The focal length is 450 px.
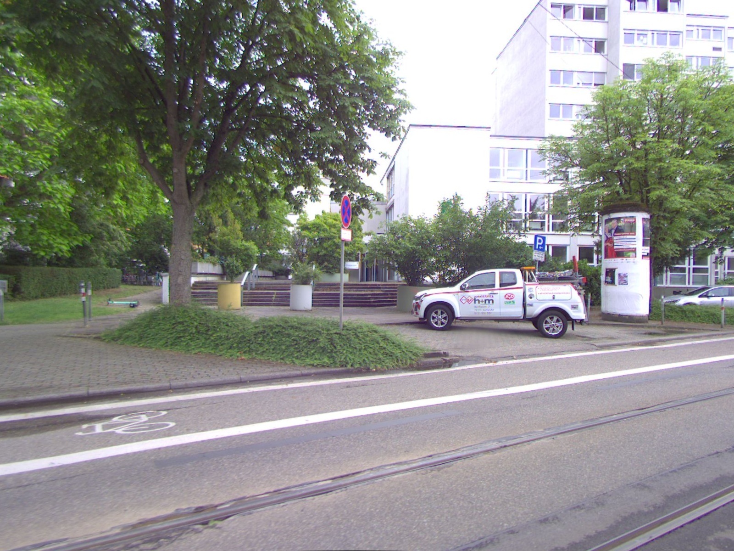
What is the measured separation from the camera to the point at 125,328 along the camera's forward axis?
9.33 meters

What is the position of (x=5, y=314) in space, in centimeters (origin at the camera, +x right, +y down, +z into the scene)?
(-994, 104, 1215)

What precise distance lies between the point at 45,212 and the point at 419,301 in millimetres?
17190

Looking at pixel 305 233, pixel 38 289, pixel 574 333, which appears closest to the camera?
pixel 574 333

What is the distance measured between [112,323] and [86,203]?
1523cm

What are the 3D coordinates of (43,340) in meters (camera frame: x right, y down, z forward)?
(-6.30, 1.21, 8.64)

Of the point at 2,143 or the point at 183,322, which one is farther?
the point at 2,143

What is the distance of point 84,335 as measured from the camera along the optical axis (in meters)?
9.23

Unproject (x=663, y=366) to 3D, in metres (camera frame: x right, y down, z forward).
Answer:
(5.34, 1.57, 8.28)

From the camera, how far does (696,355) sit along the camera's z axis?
31.1 feet

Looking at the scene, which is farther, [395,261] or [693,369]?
[395,261]

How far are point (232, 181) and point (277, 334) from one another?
5.89 m

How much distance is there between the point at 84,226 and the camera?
2206 cm

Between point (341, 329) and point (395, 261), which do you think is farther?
point (395, 261)

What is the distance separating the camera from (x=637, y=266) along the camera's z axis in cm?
1666

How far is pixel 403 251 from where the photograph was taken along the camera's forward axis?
60.1ft

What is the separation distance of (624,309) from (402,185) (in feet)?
65.3

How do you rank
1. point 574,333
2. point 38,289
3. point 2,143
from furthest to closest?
point 38,289 → point 2,143 → point 574,333

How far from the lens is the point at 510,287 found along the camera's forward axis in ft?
42.1

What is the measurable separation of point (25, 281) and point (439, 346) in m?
16.9

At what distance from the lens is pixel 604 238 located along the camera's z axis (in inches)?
674

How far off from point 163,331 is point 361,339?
159 inches

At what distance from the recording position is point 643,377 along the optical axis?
7.27 metres
